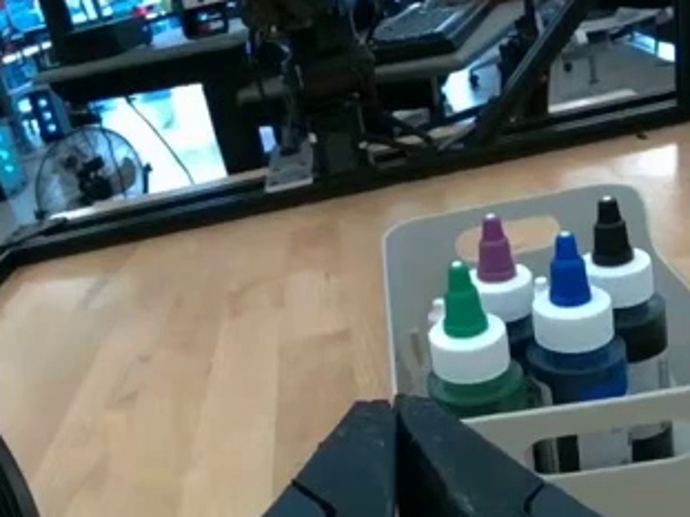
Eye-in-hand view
[INFO] depth at the surface at x=3, y=409 (cm): 48
[INFO] depth at the surface at x=433, y=12 (cm): 109
[INFO] depth at the surface at x=535, y=393 (cm): 27
[INFO] depth at the surface at x=513, y=112 (cm): 73
